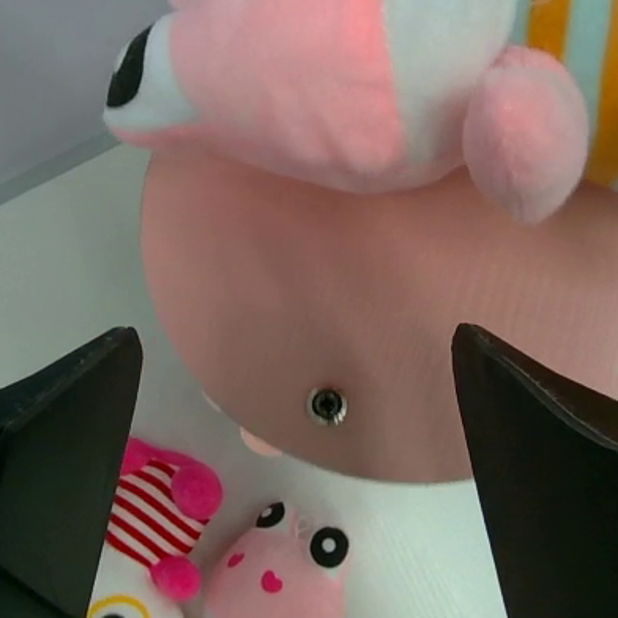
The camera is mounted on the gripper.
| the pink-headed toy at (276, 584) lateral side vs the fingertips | left |
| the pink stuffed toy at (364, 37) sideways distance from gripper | 1.5 centimeters to the right |
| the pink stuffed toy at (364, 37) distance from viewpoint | 13.1 centimeters |
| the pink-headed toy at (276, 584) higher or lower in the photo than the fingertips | lower |
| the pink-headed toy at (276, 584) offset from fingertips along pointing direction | 2.1 centimeters |
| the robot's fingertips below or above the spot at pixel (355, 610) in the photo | above |
